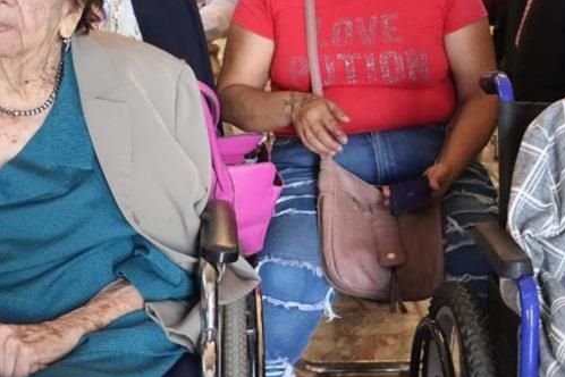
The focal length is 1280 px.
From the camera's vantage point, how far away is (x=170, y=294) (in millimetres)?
2022

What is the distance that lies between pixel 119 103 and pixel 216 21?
1.44m

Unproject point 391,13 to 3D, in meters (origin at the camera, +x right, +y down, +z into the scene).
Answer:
(0.23, -0.37, 2.70)

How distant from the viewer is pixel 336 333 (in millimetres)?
3401

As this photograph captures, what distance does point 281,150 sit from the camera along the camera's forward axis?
2.75m

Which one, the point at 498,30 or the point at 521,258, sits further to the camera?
the point at 498,30

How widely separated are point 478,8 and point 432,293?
67 centimetres

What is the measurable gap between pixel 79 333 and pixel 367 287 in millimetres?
756

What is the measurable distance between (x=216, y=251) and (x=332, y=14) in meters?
0.95

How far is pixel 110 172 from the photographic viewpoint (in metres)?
2.02

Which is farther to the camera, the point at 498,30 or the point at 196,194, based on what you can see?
the point at 498,30

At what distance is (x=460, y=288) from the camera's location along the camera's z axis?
213 centimetres

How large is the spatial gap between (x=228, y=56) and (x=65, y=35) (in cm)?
73

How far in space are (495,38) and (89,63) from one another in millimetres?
2182

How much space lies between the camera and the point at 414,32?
2.71 metres

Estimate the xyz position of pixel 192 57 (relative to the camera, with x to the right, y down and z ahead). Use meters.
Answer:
(-0.18, -0.27, 2.63)

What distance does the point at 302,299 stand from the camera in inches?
99.9

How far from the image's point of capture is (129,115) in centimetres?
205

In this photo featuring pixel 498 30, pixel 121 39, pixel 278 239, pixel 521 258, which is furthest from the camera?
pixel 498 30

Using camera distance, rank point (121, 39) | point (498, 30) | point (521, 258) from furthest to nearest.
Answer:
point (498, 30), point (121, 39), point (521, 258)

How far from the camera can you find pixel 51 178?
203 centimetres

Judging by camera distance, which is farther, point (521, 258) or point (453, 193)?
point (453, 193)

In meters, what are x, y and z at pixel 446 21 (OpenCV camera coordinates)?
(0.35, -0.36, 2.72)
